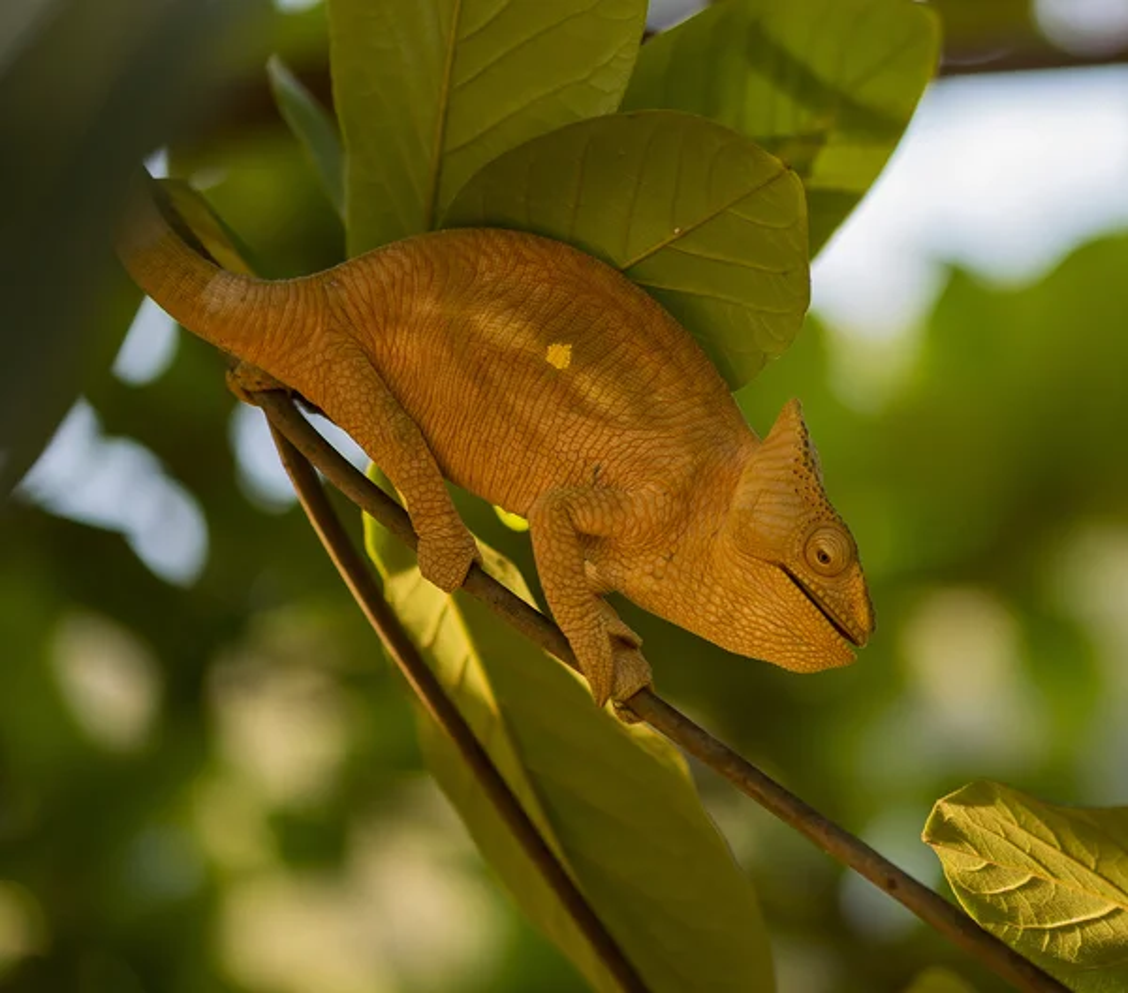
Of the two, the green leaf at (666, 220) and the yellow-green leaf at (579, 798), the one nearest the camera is the green leaf.
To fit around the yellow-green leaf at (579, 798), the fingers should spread 6.0 cm.
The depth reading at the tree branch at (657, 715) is 49.5 cm.
